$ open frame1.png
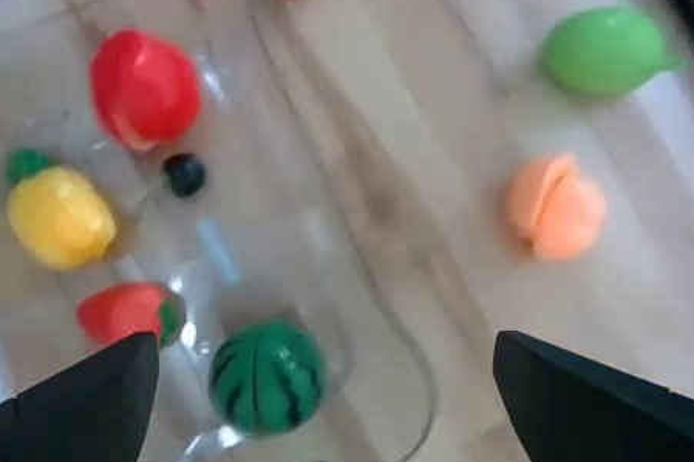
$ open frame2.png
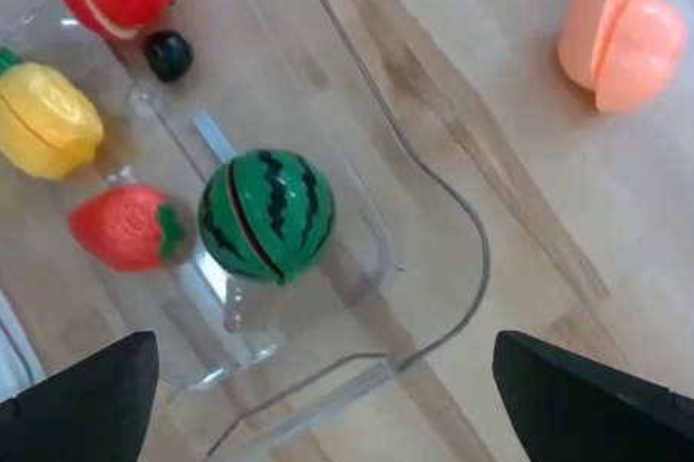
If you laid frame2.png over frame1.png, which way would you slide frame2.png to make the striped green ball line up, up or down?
down
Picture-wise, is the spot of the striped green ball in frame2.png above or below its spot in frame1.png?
above
